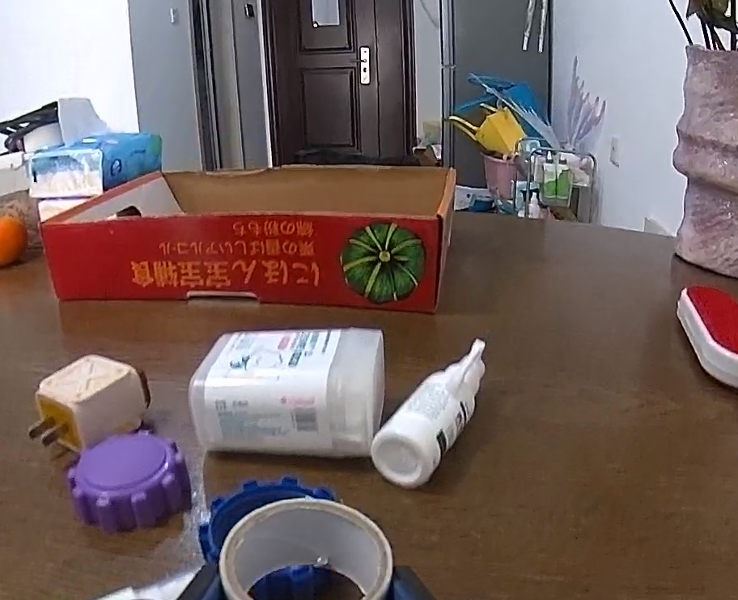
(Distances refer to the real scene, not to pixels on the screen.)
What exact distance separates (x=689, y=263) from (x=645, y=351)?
0.289 m

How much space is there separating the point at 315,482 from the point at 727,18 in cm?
58.7

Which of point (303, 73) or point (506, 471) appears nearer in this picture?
point (506, 471)

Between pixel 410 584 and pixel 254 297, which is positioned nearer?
pixel 410 584

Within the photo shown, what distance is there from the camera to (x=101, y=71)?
264.1 cm

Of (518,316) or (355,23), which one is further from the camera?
(355,23)

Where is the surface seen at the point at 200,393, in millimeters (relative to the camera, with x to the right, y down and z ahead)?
(-75, 40, 258)

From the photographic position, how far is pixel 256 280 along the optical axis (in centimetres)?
44.4

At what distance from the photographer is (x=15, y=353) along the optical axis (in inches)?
15.13

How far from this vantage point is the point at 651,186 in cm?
152.2

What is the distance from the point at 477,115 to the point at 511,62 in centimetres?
37.8

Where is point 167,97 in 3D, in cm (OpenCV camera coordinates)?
(-106.1, -116.1, 307.5)

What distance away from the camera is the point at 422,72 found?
15.052 feet

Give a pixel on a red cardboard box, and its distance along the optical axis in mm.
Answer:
(245, 262), 439 mm

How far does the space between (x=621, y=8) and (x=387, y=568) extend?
2056 millimetres

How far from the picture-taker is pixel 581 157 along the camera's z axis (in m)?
2.033

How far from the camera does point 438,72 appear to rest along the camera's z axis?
4.576m

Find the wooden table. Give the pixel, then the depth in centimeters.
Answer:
[549,501], 24.3 centimeters

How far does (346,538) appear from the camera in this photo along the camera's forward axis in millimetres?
140
